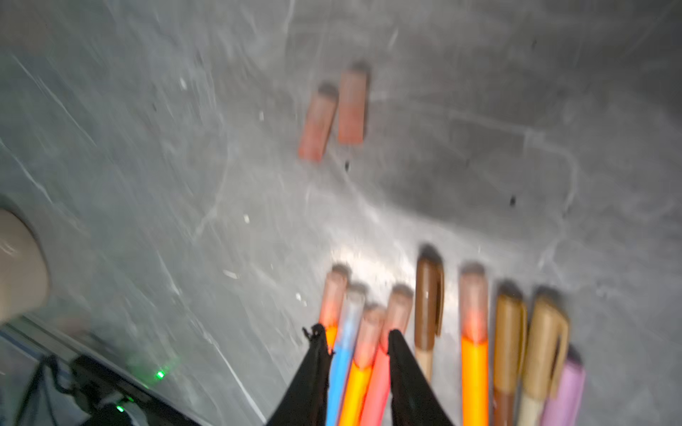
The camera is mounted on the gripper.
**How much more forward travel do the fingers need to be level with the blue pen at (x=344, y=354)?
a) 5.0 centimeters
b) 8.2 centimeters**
a

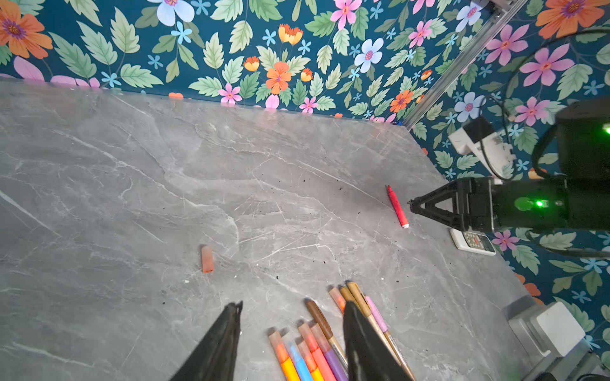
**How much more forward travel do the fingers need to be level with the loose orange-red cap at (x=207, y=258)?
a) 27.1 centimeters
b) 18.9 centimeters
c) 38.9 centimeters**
b

